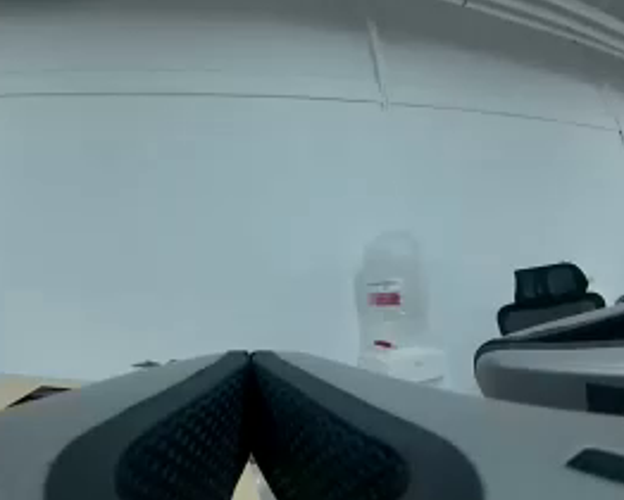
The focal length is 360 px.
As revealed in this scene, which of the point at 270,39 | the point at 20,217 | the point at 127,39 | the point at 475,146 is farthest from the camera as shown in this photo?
the point at 475,146

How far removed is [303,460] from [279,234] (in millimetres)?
1556

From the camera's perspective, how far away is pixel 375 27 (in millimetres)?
1973

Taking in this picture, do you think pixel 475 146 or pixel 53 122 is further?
pixel 475 146

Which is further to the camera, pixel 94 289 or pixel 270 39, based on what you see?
pixel 270 39

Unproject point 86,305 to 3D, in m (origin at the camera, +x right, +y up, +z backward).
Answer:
(-0.922, -0.269, -1.336)

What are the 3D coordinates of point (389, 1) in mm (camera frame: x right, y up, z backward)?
(587, 1632, -2073)

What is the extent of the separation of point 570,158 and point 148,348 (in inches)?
115.58

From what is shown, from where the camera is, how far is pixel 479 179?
205.7 centimetres

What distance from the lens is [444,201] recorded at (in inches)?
76.79

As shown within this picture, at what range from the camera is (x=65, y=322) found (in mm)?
1299

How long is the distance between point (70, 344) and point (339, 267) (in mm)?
1230

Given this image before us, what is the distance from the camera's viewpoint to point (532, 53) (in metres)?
2.467

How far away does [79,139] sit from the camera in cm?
137.8

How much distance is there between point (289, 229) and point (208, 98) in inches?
29.94

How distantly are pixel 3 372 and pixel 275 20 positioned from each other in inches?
89.12

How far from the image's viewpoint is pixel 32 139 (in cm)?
130.0

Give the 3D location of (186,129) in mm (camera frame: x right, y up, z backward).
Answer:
(-581, 560, -1549)

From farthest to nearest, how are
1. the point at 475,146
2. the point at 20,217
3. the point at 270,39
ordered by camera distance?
the point at 475,146 > the point at 270,39 > the point at 20,217

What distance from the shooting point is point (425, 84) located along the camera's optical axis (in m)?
2.031

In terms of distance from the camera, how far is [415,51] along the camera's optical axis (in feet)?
6.742

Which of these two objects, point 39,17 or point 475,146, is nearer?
point 39,17

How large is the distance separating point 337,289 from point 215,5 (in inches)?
66.08
